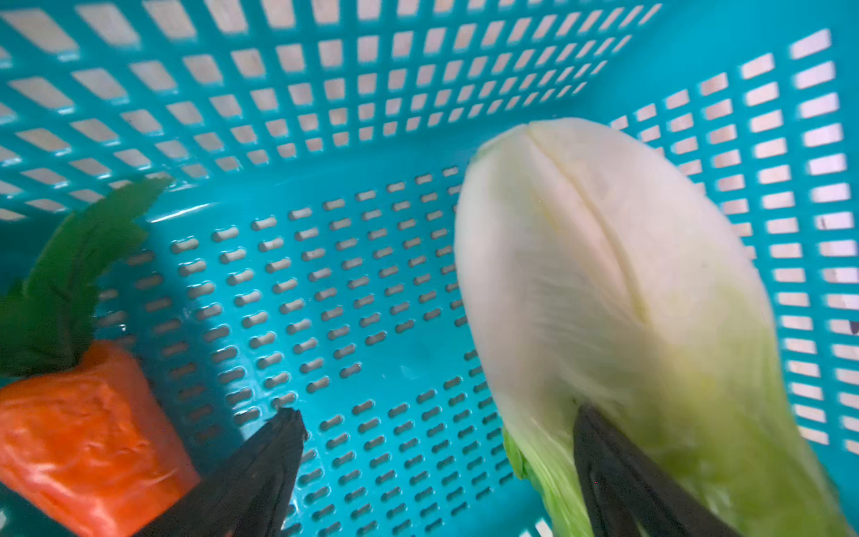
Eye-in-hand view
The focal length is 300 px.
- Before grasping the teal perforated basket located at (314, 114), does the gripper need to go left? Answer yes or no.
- yes
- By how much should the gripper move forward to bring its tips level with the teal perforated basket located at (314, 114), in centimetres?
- about 5.5 cm
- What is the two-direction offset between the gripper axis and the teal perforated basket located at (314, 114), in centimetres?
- 4.1 cm to the left, 8.2 cm up
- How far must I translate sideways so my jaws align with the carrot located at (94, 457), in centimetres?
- 10.3 cm to the left
